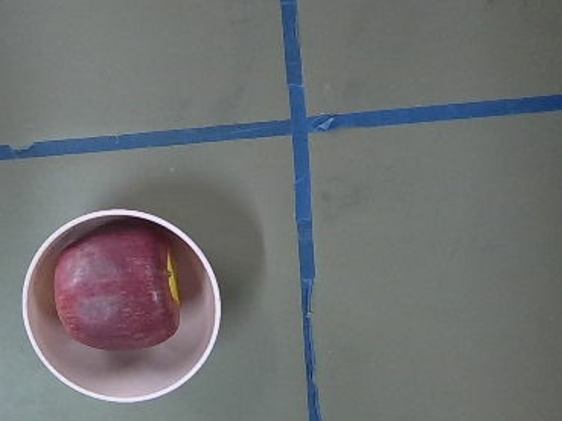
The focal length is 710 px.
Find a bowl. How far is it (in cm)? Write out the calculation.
Location: (136, 376)
Endpoints: (23, 305), (220, 305)
Span in the image = 220 - 23 = 197 px
True span ~ 11.9 cm
Depth = focal length * true span / span in the image = 710 * 11.9 / 197 = 42.9 cm
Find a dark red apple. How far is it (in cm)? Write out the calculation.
Location: (116, 293)
Endpoints: (105, 226), (124, 348)
Span in the image = sqrt((124 - 105)**2 + (348 - 226)**2) = 123 px
True span ~ 7.3 cm
Depth = focal length * true span / span in the image = 710 * 7.3 / 123 = 42.1 cm
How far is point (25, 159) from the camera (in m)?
0.467
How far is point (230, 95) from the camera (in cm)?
45.3
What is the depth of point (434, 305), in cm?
47.1
